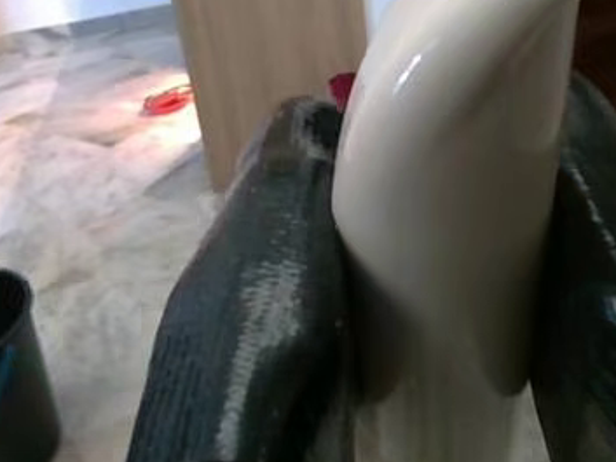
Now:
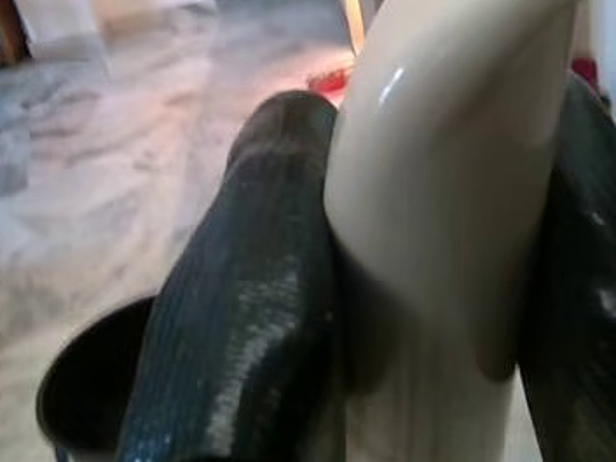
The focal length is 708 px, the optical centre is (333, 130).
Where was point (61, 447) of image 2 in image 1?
out of view
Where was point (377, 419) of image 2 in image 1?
on the gripper
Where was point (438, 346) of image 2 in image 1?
on the gripper
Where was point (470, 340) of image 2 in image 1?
on the gripper
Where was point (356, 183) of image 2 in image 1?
on the gripper
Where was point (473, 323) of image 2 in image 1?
on the gripper
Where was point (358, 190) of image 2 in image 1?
on the gripper
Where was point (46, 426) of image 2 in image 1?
out of view
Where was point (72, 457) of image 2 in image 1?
out of view
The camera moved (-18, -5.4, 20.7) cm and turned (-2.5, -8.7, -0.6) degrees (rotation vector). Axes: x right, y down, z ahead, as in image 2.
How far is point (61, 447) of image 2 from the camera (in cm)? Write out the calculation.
Match in image 1: out of view, so can't triangulate
Estimated depth: about 77.6 cm
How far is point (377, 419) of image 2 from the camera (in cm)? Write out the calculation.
Match in image 1: it moves with the camera, so can't triangulate
Estimated depth: about 7.9 cm
